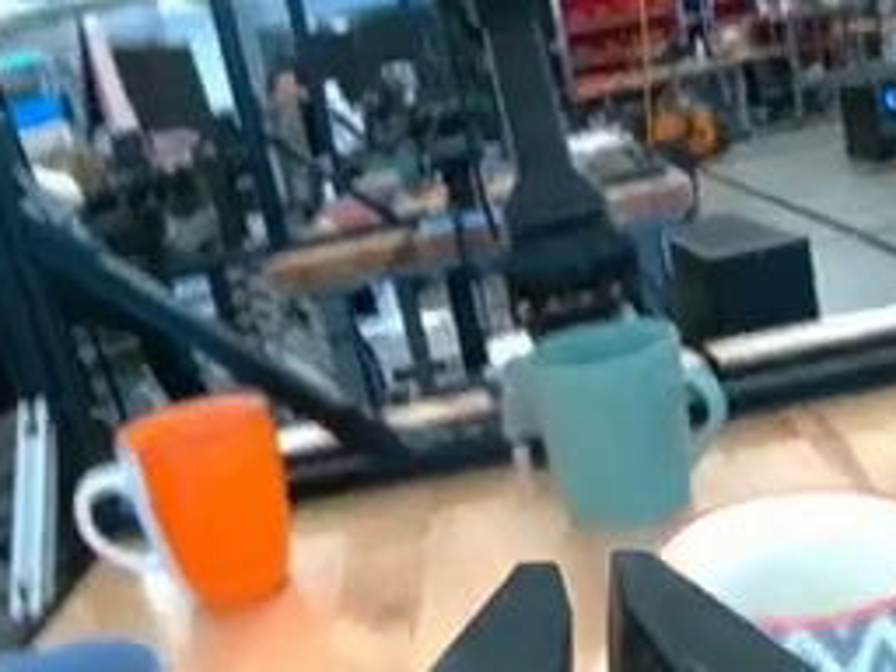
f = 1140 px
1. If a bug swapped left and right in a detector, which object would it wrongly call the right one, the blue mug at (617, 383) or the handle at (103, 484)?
the handle
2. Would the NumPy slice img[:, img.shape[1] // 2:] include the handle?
no
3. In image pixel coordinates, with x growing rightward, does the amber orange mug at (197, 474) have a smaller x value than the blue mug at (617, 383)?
yes
